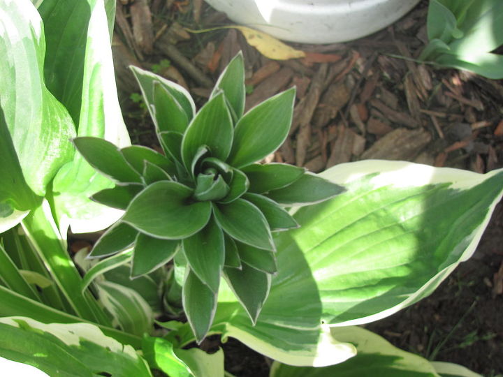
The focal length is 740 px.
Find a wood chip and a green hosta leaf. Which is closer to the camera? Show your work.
Wood chip: at (399, 145), depth: about 65.9 cm
Green hosta leaf: at (167, 211), depth: about 39.2 cm
Compare the depths: 39.2 < 65.9
Answer: green hosta leaf
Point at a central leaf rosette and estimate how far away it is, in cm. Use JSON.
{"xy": [206, 192], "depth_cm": 39.0}
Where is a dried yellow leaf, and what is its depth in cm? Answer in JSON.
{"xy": [269, 45], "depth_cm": 66.9}
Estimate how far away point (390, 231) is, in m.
0.468
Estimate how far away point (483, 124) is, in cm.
67.4
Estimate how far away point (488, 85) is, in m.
0.680
